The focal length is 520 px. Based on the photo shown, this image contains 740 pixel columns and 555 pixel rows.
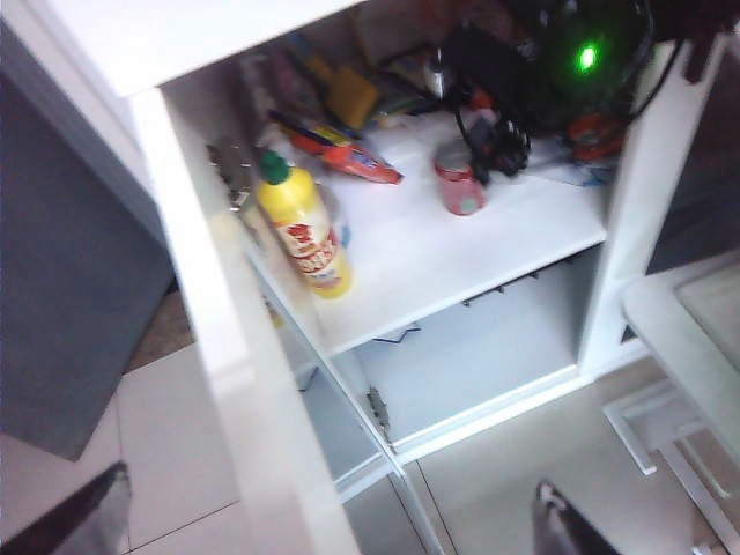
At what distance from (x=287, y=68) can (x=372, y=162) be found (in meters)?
0.21

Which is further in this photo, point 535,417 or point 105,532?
point 535,417

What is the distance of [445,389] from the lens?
1.02m

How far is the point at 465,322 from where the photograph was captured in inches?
43.02

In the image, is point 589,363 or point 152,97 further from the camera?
point 589,363

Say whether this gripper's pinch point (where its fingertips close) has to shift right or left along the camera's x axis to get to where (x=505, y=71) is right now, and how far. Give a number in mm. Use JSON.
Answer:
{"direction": "right", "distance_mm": 114}

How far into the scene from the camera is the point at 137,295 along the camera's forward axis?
4.376ft

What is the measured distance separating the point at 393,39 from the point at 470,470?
31.46 inches

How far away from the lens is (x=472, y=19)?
2.661 feet

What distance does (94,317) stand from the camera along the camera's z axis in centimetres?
122.0

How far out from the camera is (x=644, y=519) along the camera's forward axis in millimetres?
902

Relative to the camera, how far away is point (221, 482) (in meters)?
1.13

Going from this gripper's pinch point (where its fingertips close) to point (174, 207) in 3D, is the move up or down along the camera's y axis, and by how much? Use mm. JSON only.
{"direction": "up", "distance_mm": 73}

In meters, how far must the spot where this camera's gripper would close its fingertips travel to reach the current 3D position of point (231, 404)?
0.10

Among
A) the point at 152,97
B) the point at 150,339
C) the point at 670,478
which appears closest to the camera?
the point at 152,97

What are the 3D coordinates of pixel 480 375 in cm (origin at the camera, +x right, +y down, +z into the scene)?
(19.6, 18.8, 102.6)

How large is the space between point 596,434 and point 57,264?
1131 mm

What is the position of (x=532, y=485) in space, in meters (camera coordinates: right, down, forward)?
(0.282, 0.382, 0.976)

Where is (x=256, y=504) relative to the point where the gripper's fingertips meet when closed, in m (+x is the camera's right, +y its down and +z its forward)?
(-0.030, 0.033, 0.072)

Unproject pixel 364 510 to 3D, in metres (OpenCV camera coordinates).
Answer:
(-0.029, 0.446, 1.014)

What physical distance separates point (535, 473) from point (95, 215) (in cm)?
106.0

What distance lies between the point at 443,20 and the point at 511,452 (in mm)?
791

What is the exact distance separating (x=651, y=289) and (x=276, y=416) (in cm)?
68.7

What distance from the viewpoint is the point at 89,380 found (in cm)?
125.1

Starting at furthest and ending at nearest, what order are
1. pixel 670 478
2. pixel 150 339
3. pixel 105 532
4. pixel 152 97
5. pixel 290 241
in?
pixel 150 339, pixel 670 478, pixel 290 241, pixel 152 97, pixel 105 532

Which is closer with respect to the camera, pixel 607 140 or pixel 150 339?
pixel 607 140

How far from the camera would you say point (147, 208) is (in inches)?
48.58
